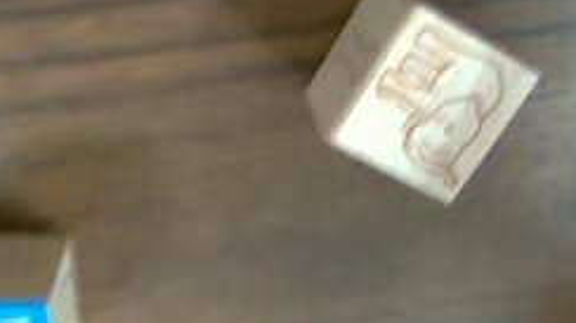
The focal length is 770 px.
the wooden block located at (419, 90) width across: 3.8 cm
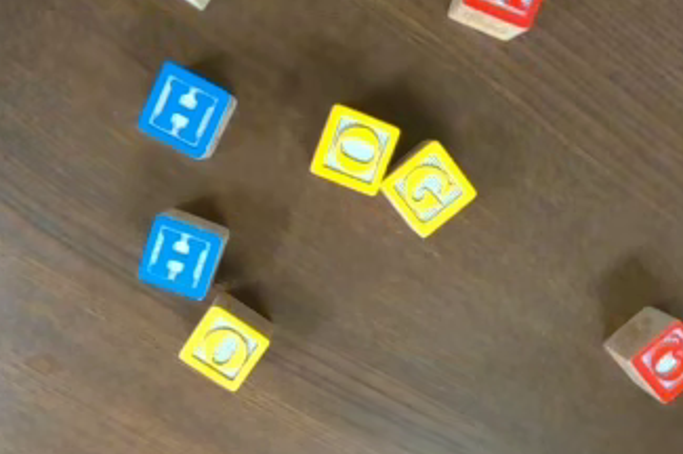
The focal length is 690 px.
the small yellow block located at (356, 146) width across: 3.0 cm
